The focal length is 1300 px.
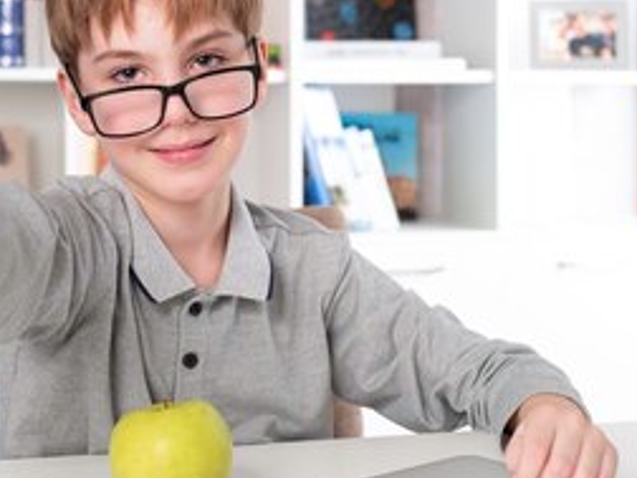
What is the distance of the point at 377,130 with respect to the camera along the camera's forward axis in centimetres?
328

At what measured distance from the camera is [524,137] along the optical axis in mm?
3448

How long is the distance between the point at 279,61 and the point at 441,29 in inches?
23.1

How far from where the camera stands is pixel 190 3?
4.21 ft

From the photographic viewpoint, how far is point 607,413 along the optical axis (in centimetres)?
303

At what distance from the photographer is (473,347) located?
130 centimetres

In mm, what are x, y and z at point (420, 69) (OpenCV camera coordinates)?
(234, -386, 2949)

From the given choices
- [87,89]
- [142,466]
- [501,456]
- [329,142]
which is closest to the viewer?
[142,466]

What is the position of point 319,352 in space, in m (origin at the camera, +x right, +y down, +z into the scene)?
(0.00, 0.12, 1.38)

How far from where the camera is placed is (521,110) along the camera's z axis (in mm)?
3429

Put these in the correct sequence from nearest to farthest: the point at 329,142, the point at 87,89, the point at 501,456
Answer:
the point at 501,456, the point at 87,89, the point at 329,142

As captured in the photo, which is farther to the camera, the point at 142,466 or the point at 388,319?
the point at 388,319

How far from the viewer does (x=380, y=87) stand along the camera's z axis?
336 cm

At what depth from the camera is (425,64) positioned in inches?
117

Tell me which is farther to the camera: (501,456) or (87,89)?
(87,89)

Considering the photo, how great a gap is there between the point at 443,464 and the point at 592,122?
2612mm

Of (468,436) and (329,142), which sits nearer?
(468,436)

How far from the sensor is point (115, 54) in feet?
4.17

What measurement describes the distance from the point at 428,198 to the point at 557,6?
1.95ft

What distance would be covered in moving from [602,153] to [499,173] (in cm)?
68

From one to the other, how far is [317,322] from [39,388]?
29 centimetres

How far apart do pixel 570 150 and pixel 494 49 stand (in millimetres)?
623

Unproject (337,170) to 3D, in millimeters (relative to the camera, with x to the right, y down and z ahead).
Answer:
(44, -157, 2983)
